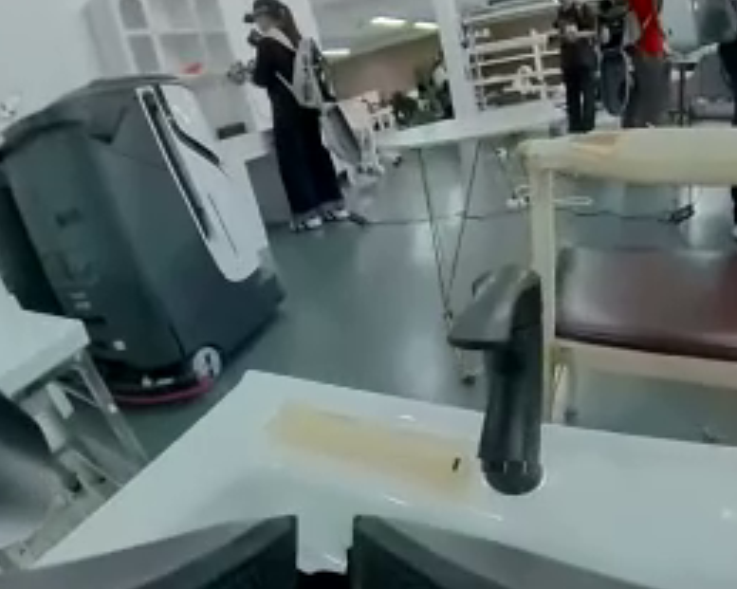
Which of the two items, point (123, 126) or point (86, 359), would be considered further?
point (123, 126)

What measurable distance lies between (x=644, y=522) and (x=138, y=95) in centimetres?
156.4

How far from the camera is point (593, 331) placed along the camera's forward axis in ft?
1.926

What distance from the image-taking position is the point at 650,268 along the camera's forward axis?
68.3 centimetres

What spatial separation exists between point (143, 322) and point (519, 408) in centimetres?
133.4

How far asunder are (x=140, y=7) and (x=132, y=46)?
30.8 centimetres

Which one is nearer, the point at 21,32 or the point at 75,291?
the point at 75,291

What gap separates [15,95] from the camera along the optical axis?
113.7 cm

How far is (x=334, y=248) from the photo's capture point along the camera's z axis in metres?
2.540

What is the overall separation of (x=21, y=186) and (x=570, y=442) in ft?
5.455

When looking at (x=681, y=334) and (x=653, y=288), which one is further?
(x=653, y=288)

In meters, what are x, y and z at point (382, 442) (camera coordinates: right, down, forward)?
(0.015, 0.140, 0.397)

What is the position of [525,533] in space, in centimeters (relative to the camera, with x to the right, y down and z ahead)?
(12.1, 17.9, 29.3)

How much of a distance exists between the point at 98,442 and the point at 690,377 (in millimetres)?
1666

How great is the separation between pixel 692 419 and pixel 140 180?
1.707 meters

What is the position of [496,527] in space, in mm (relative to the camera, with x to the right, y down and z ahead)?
(101, 178, 303)

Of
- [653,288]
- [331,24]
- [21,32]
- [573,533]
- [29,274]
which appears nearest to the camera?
[573,533]

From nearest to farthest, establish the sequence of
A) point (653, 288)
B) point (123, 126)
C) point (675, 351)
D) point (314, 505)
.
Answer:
point (314, 505) → point (675, 351) → point (653, 288) → point (123, 126)

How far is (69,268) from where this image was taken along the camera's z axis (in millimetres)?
1255

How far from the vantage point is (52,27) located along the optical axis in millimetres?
1951

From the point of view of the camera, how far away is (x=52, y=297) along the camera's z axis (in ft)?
4.807

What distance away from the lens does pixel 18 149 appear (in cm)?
109.9

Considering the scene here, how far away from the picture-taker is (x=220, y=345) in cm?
149.6
